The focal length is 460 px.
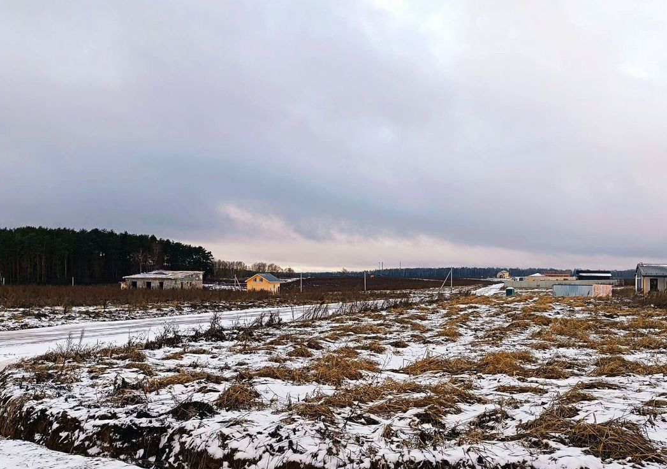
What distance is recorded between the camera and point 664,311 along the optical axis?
20267mm

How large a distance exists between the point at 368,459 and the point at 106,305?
98.6 feet

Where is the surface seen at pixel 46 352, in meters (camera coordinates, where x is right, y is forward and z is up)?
(-7.10, 11.90, -2.95)

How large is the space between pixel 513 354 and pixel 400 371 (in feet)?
8.62

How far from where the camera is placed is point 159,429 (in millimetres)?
5419

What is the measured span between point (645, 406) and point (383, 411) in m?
3.26

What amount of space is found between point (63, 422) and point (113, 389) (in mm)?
1295

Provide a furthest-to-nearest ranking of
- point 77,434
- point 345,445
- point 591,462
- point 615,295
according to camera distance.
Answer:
point 615,295 > point 77,434 > point 345,445 > point 591,462

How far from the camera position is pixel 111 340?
1451cm

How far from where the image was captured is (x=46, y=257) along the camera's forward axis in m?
76.6

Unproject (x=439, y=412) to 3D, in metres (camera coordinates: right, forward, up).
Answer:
(1.32, 5.65, -2.23)

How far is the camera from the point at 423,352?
10912 millimetres

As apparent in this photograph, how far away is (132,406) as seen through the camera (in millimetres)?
6254

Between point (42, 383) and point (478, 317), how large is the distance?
15.6m

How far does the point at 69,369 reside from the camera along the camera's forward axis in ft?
29.4

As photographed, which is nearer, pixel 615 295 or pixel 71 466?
pixel 71 466

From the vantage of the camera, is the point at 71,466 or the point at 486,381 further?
the point at 486,381

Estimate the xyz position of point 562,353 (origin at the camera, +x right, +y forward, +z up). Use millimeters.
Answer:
(5185, 10137, -2704)

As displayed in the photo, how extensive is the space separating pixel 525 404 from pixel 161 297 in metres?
34.3

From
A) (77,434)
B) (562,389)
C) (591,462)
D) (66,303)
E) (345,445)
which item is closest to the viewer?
(591,462)

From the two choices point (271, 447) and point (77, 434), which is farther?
point (77, 434)

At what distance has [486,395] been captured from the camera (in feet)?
21.6

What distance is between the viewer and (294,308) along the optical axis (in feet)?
98.8
